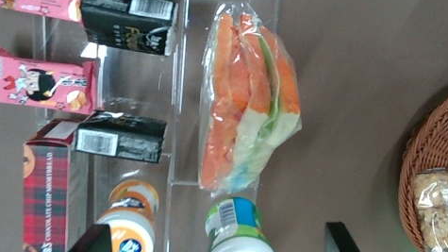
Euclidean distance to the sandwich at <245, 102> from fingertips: 7.4 cm.
